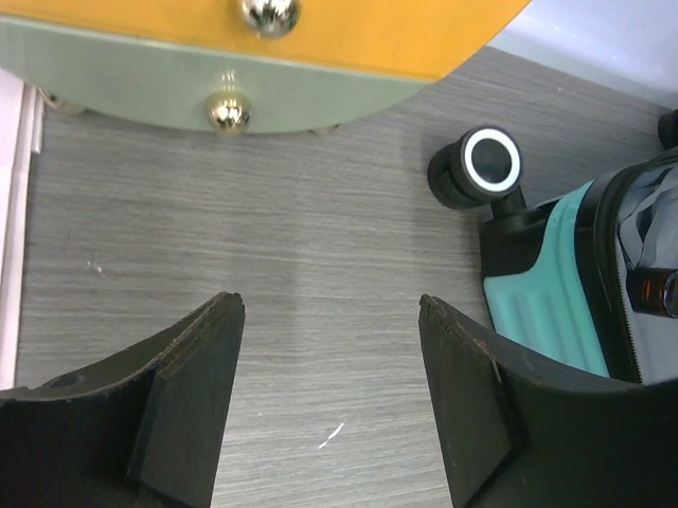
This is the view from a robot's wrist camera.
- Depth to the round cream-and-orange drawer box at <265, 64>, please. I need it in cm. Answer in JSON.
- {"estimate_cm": 18.6}
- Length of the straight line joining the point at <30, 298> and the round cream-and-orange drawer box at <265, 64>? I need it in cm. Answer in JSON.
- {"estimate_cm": 17.3}
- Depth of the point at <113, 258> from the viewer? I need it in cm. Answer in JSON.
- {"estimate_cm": 23.7}
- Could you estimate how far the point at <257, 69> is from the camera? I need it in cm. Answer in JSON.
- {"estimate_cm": 18.9}
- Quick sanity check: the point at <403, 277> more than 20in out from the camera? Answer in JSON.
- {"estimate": false}
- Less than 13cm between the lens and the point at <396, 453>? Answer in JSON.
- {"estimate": false}
